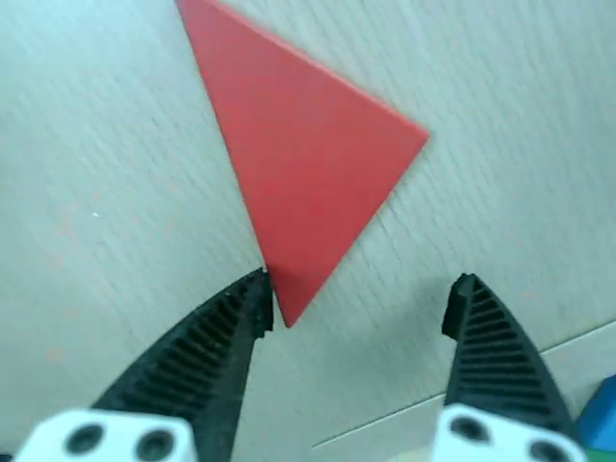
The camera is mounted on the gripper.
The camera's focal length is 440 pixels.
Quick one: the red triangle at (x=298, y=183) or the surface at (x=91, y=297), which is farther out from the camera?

the surface at (x=91, y=297)

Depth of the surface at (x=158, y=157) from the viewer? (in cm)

12.0 cm

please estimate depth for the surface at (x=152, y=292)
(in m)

0.137 m

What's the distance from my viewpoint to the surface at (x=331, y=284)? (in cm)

13.5 cm

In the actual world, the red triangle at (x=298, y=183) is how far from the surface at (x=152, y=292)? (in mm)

60 mm

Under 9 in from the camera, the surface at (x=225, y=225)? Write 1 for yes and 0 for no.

1

